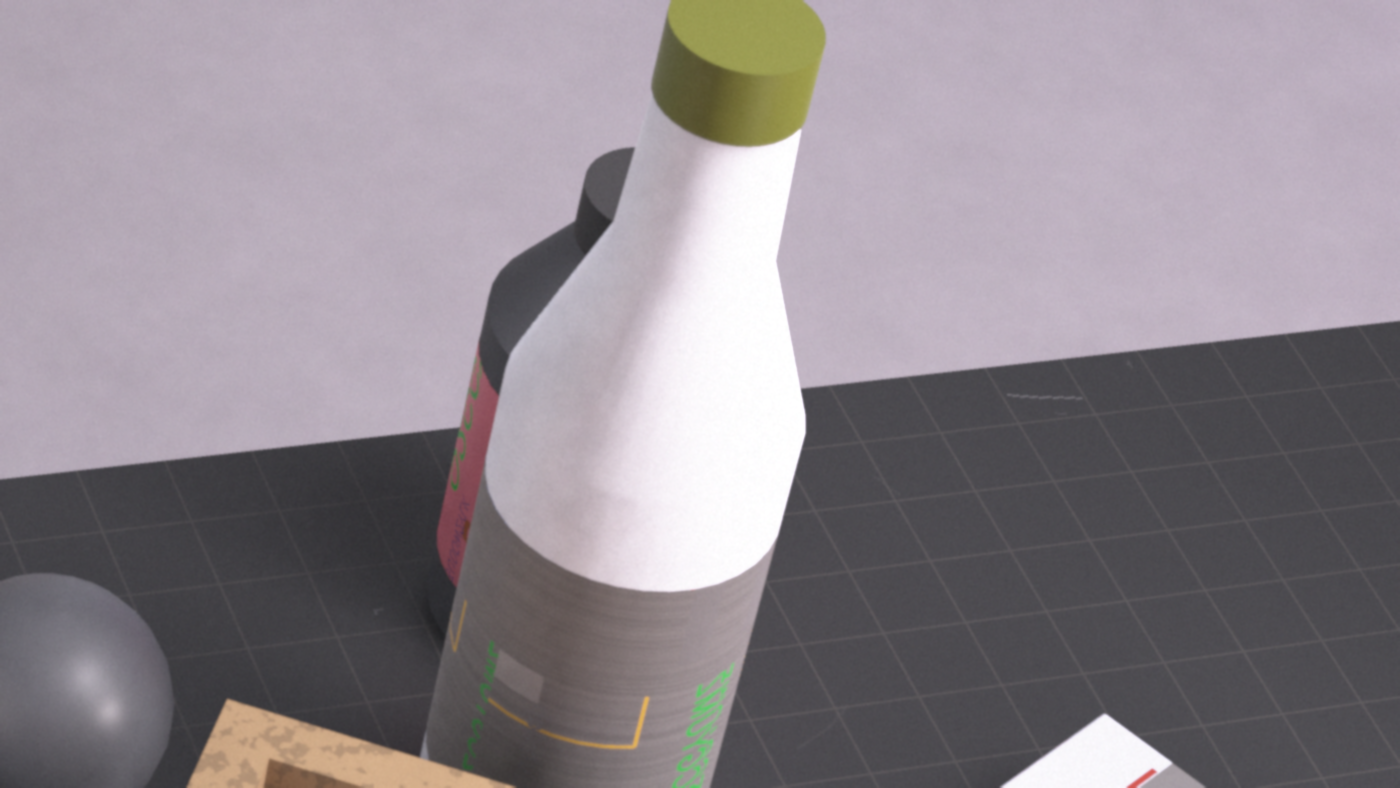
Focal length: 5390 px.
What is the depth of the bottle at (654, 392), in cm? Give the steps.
Physical size ≈ 5.9 cm
Edges: (509, 360), (804, 426)
Size in the image = √((804 - 509)² + (426 - 360)²) = 302 px
Distance from the camera = focal length · physical size / size in the image = 5390 · 5.9 / 302 = 105.3 cm
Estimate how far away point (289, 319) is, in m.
2.461
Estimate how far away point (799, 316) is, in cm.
253.3
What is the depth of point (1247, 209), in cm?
266.4
